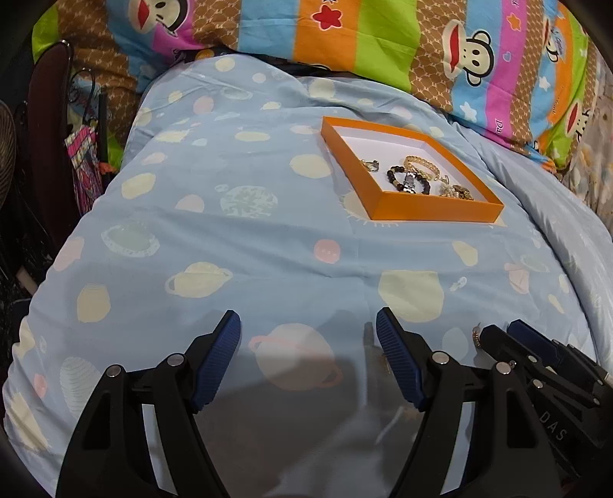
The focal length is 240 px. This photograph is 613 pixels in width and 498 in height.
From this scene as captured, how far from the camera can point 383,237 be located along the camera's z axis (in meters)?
0.190

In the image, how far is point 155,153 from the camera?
0.850ft

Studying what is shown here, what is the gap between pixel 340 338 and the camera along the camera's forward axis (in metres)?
0.129

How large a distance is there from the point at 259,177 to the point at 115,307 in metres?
0.179

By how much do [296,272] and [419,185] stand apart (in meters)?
0.209

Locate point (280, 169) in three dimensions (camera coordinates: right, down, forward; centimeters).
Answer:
(-2.8, -8.6, 24.4)

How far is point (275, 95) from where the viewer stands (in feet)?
1.383

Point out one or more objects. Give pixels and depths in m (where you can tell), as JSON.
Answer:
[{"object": "orange tray", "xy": [436, 210], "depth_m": 0.206}, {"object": "dark bead bracelet", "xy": [407, 180]}]

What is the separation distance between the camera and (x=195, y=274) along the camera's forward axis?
14.6 centimetres

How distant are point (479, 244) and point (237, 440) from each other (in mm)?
267

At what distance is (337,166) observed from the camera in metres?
0.262

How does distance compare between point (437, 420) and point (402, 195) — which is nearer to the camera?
point (437, 420)

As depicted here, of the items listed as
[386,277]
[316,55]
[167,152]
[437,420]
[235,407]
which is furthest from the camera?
[316,55]

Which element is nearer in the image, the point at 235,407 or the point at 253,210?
the point at 235,407

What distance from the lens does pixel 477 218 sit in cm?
22.8

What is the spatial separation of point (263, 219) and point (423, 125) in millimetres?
422

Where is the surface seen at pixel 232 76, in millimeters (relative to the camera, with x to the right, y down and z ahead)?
(-161, -379, 398)

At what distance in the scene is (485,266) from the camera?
0.182 metres
